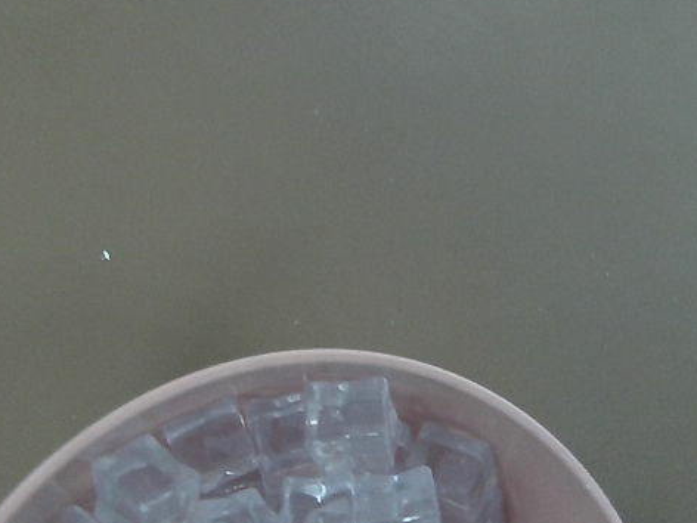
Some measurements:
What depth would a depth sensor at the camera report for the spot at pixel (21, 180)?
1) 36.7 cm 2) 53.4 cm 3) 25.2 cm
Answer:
3
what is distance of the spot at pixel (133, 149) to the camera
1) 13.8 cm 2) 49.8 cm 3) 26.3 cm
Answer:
3
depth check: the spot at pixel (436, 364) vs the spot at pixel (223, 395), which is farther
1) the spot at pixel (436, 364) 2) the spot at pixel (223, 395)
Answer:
1
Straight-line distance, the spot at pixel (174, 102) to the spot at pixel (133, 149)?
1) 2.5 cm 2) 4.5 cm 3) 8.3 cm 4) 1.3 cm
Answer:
1
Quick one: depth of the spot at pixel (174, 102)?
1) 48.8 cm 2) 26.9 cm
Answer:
2
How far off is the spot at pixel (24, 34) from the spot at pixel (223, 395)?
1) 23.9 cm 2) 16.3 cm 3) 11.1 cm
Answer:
2
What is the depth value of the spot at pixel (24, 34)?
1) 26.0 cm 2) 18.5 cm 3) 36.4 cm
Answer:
1
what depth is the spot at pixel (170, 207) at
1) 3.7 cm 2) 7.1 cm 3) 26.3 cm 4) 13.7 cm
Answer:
3
